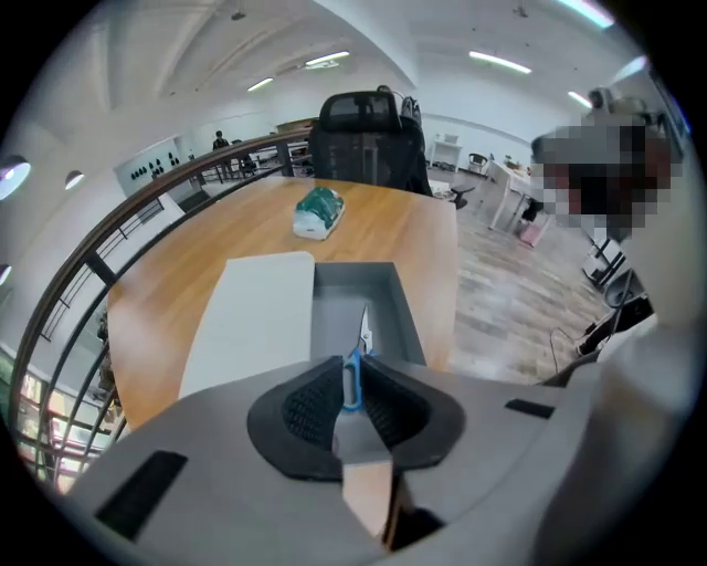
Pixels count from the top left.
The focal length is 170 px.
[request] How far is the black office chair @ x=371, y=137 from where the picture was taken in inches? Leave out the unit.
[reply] 22.7
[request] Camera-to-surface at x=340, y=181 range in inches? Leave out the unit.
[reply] 27.8
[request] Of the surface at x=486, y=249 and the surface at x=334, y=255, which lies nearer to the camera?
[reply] surface at x=334, y=255
